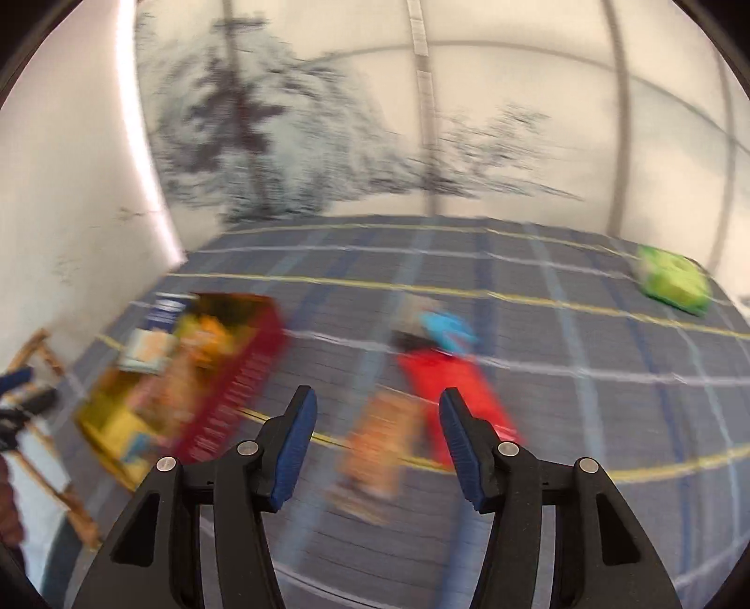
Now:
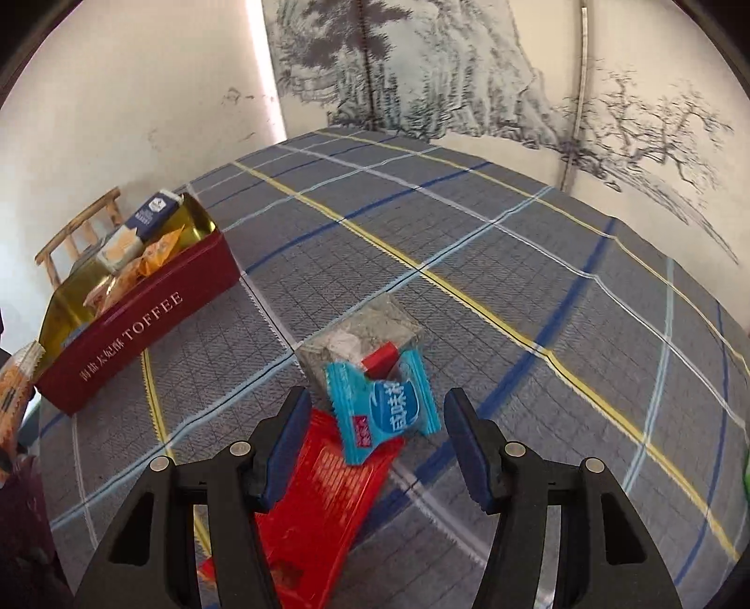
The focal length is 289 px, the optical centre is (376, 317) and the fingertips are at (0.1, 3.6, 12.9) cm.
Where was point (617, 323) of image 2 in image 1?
[516, 272]
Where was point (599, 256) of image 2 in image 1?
[488, 244]
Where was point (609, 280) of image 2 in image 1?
[500, 253]
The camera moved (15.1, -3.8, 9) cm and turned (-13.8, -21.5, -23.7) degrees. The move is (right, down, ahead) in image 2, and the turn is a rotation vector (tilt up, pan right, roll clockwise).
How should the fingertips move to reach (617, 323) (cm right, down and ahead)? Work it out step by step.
Match in image 1: (516, 272)
Lens distortion: too large to triangulate
Depth ~ 16.7 cm
Right of the camera ~ 18.8 cm
Down from the camera ~ 0.4 cm
From the fingertips = (right, down, depth) - fingertips = (18.8, 0.4, 16.7) - (0.1, 3.6, 12.9) = (18.7, -3.2, 3.8) cm
Between the fingers? no
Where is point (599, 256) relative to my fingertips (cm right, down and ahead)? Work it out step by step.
Match in image 1: (488, 244)
Lens distortion: too large to triangulate
Depth ~ 22.0 cm
Right of the camera ~ 22.4 cm
Down from the camera ~ -6.2 cm
From the fingertips = (right, down, depth) - fingertips = (22.4, -6.2, 22.0) - (0.1, 3.6, 12.9) = (22.3, -9.8, 9.1) cm
Between the fingers? no
